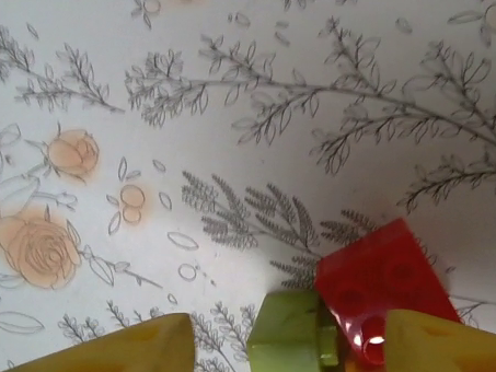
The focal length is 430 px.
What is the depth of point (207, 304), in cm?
14.9
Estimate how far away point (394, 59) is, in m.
0.131
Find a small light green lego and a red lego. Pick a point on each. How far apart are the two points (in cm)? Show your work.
Small light green lego: at (292, 343), depth ≈ 11.4 cm
Red lego: at (380, 275), depth ≈ 11.9 cm
Gap across the image ≈ 3.0 cm
Depth gap = 11.9 − 11.4 = 0.5 cm
Total distance = √(gap across the image² + depth gap²) = √(3.0² + 0.5²) = 3.0 cm
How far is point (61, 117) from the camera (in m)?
0.148
